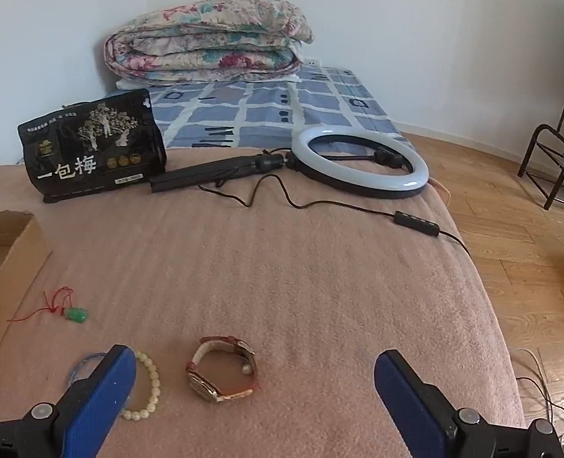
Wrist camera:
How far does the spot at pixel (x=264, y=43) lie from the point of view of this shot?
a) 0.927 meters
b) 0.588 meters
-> a
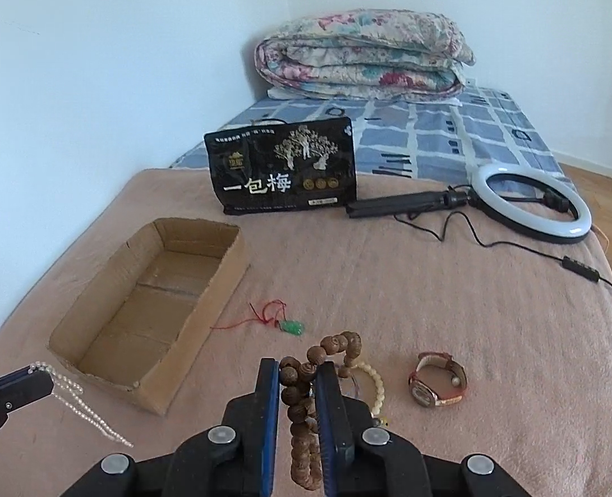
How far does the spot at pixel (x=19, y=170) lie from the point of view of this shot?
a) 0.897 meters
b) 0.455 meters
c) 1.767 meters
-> b
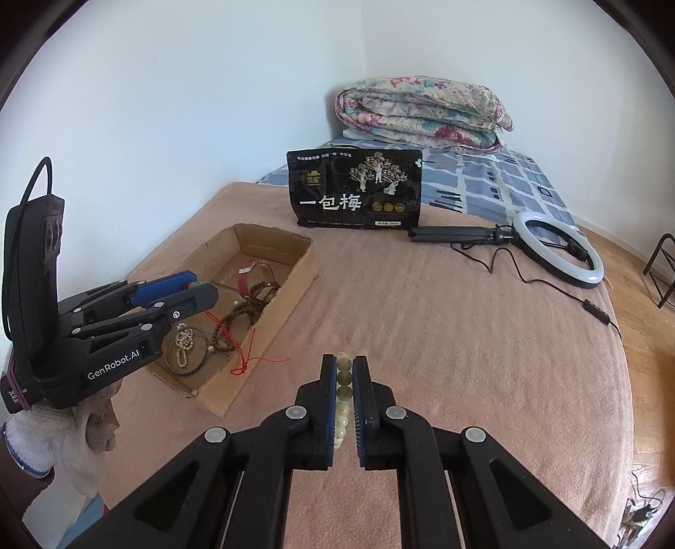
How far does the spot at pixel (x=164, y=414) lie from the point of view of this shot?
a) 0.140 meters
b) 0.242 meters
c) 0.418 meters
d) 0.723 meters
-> b
